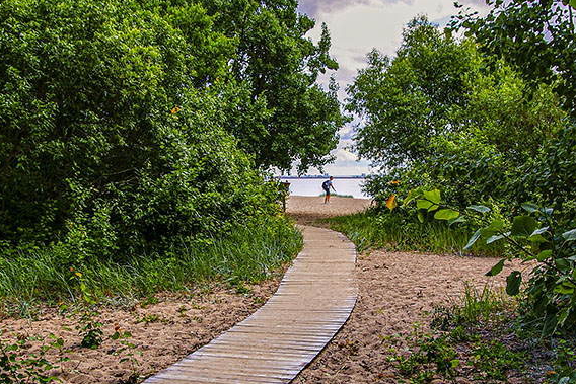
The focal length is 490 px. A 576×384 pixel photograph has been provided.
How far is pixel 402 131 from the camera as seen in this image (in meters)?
16.0

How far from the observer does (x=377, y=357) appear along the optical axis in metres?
4.27

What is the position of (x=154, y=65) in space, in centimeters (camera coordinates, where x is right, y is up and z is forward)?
(-217, 202, 823)

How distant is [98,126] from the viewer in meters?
7.66

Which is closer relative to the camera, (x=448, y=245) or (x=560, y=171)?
(x=560, y=171)

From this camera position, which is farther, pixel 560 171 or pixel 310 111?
pixel 310 111

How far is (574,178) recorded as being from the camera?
377cm

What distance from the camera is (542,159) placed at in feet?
13.3

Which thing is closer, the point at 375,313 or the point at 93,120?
the point at 375,313

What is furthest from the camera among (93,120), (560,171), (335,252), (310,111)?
(310,111)

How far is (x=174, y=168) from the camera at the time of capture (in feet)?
26.4

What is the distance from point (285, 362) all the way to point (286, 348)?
13.2 inches

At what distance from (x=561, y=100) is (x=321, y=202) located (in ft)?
85.3

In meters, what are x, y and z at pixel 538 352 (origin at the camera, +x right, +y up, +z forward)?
(2.21, -1.42, 4.19)

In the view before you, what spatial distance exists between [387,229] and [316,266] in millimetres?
4095

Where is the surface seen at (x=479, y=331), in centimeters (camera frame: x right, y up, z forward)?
(188, -138, 469)

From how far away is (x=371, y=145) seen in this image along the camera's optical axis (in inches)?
662

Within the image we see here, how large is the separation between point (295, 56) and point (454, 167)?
1605 centimetres

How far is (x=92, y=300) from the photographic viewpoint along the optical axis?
226 inches

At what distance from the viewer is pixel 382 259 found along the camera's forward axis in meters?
8.93

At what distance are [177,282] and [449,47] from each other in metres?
14.1

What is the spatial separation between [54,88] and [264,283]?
168 inches

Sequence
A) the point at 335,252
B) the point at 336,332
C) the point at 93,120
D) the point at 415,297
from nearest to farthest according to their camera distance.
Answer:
the point at 336,332
the point at 415,297
the point at 93,120
the point at 335,252
